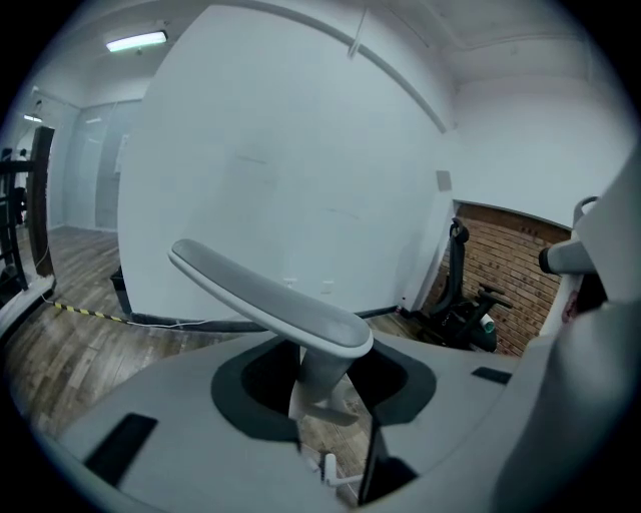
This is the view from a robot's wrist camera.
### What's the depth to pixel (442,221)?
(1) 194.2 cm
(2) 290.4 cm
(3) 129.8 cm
(3) 129.8 cm

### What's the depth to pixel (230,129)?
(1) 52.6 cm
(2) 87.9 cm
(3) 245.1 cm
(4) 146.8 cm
(1) 52.6 cm

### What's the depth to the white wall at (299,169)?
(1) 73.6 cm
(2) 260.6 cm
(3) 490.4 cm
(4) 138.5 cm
(1) 73.6 cm

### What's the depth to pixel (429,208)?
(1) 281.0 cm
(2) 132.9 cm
(2) 132.9 cm

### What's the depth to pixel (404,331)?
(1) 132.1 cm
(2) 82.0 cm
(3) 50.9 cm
(1) 132.1 cm

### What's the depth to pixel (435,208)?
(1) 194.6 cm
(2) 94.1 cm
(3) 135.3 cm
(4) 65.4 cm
(3) 135.3 cm

